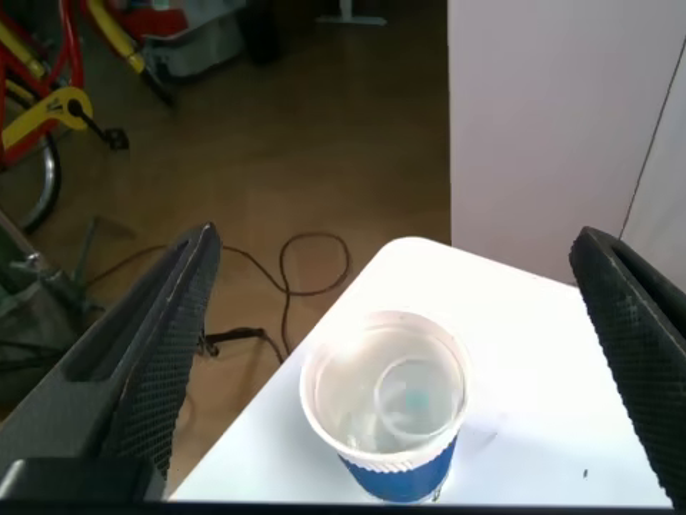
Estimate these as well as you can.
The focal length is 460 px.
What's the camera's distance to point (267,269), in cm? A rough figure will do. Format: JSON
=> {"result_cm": 155}
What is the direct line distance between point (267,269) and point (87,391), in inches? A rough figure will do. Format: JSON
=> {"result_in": 59}
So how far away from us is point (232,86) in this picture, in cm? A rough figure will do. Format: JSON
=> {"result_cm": 264}
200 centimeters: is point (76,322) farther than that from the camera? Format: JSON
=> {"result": false}
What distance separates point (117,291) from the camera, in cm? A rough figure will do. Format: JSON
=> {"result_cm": 162}
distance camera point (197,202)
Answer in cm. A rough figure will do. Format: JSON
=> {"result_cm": 190}
